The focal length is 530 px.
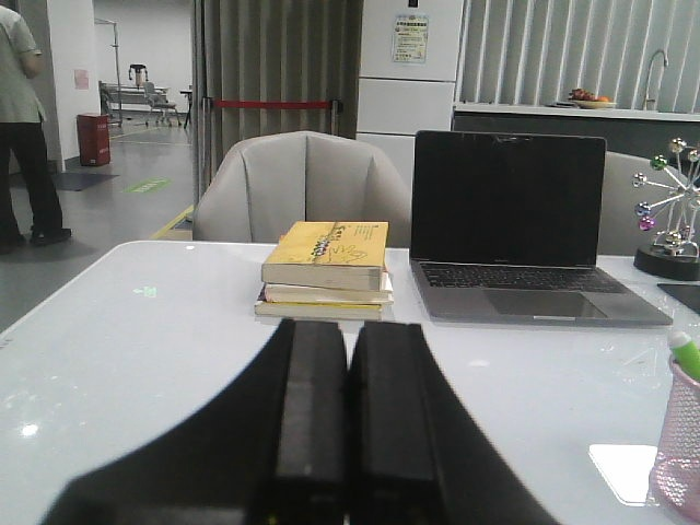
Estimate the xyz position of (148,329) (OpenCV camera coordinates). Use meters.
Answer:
(-0.226, 0.102, 0.601)

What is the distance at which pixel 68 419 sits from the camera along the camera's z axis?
0.44m

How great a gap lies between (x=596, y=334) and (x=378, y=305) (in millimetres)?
260

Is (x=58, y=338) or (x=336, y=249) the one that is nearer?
(x=58, y=338)

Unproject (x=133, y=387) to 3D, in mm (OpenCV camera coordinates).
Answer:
(-196, 135, 489)

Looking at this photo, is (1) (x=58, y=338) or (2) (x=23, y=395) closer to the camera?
(2) (x=23, y=395)

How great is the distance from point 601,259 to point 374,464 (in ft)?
3.15

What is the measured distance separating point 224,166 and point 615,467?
3.079ft

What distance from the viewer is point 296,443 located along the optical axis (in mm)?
76

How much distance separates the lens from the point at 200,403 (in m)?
0.47

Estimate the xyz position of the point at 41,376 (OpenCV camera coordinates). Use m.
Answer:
(-0.287, 0.128, 0.501)

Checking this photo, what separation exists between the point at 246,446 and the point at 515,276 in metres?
0.77

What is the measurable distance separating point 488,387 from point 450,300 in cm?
18.9

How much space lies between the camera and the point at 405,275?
0.81m

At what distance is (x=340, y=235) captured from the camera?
2.483 feet

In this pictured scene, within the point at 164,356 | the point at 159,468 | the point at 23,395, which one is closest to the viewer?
the point at 159,468

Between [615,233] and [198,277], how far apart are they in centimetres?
82.1

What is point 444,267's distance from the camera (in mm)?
821

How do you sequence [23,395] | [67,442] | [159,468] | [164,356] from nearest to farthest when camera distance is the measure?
[159,468], [67,442], [23,395], [164,356]

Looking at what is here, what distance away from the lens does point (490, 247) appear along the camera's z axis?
0.85 m

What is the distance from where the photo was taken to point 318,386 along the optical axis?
90 millimetres

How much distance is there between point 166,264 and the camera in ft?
2.66

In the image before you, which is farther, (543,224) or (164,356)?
(543,224)
